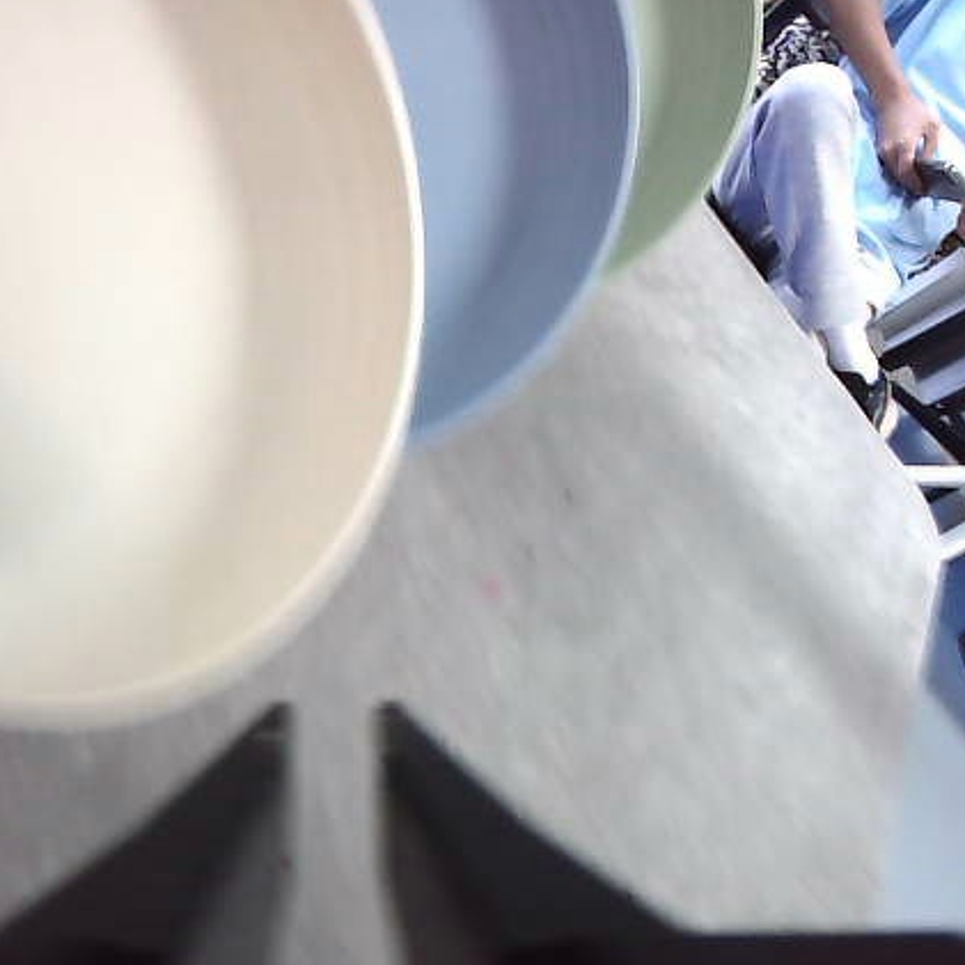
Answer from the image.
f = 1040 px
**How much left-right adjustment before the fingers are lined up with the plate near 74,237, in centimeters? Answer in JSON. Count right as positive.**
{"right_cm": -6.1}

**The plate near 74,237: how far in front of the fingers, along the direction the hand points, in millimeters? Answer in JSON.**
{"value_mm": 143}

